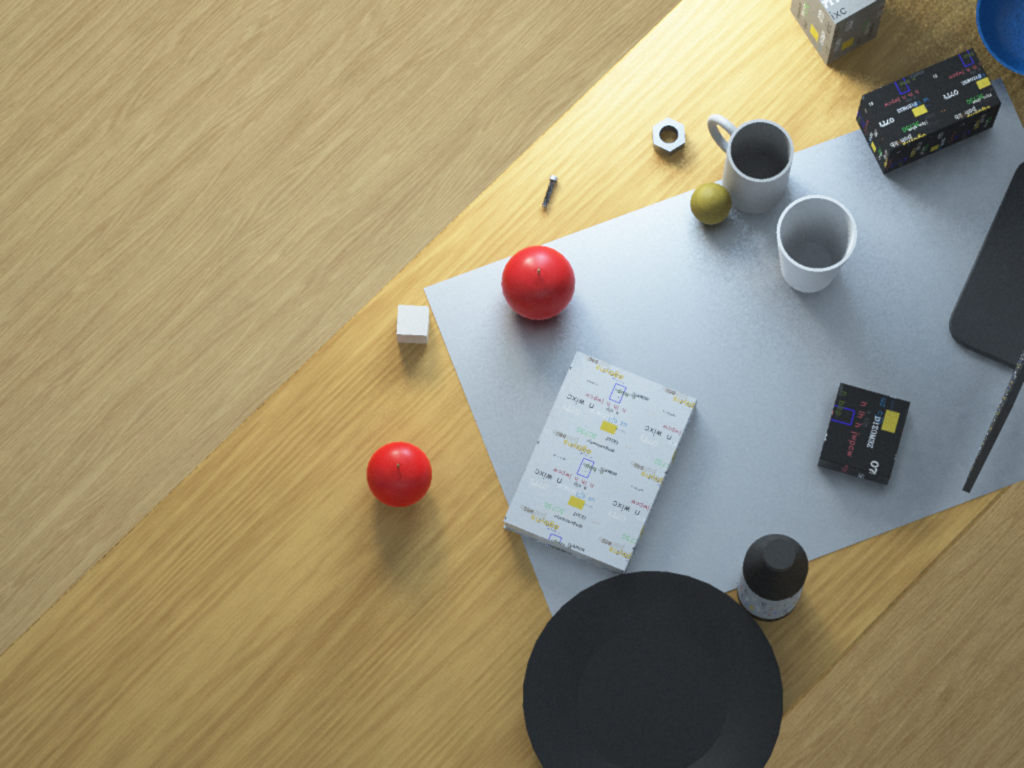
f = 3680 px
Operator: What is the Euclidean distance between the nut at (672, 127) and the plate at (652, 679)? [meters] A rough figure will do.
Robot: About 0.6 m, straight-line.
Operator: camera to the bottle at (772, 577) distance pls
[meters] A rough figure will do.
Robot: That's 3.5 m.
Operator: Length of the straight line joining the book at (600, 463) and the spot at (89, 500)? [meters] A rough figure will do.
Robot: That's roughly 1.0 m.
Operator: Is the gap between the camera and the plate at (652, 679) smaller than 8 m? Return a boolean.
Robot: True
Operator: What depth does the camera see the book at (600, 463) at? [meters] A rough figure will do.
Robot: It's 3.7 m away.
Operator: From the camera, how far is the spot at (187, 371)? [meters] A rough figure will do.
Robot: Around 4.5 m.
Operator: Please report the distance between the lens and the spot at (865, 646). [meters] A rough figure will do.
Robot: 4.4 m from the camera.
